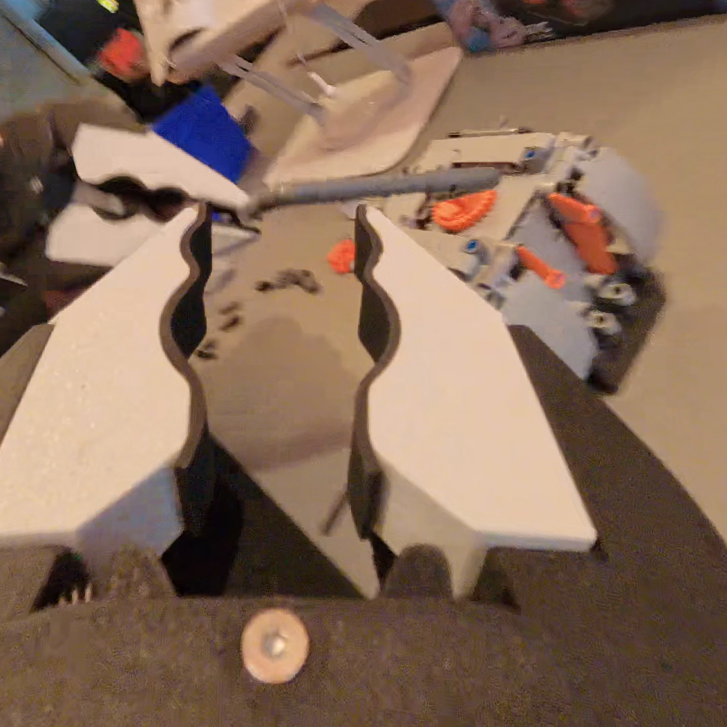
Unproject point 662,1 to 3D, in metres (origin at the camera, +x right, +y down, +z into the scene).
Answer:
(0.197, -0.244, 0.364)

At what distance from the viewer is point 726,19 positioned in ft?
1.15

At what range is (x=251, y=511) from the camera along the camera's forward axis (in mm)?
358

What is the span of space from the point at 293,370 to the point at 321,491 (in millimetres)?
106

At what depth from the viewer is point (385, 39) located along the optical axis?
26.52 inches

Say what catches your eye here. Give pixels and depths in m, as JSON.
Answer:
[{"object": "stand", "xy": [373, 119], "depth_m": 0.545}, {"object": "grey tube", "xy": [373, 187], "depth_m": 0.180}, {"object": "brick model", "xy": [553, 244], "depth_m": 0.252}]

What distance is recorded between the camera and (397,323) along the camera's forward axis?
9.6 cm

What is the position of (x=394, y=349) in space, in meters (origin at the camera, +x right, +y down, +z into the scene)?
(0.004, -0.003, 0.091)

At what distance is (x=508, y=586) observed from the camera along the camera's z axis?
6.7 centimetres

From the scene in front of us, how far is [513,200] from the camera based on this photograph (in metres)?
0.24

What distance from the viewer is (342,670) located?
0.177ft

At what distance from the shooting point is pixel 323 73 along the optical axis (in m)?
0.70
